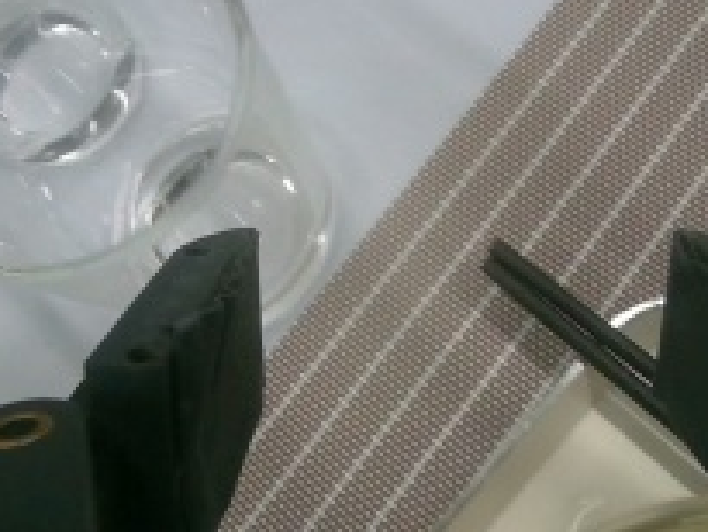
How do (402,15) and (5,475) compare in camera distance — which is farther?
(402,15)

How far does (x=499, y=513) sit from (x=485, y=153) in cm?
9.5

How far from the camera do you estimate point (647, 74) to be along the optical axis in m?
0.204

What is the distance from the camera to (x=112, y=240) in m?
0.228

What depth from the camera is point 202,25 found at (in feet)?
0.793

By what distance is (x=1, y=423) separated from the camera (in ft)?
0.229

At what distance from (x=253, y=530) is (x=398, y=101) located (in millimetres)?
124

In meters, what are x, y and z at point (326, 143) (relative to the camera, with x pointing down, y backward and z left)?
(-0.036, -0.221, 0.008)

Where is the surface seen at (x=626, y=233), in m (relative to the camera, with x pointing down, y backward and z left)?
(-0.009, -0.194, -0.072)

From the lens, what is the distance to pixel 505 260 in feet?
0.574

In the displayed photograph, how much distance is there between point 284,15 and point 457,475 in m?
0.148

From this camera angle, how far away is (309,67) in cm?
22.9

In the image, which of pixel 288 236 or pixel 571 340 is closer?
pixel 571 340

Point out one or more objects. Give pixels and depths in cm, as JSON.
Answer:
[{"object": "small white dish", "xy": [578, 495], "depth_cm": 18.0}]

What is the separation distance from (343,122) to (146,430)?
16.2 cm

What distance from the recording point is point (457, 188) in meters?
0.208

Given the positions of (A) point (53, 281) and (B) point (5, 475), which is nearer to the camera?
(B) point (5, 475)

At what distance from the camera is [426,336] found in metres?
0.199
